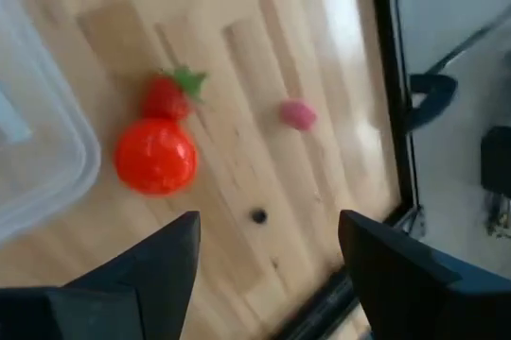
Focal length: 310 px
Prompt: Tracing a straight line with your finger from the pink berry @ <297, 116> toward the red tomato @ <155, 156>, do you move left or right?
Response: Left

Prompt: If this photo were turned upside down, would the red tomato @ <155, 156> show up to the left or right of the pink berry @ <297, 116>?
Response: Right

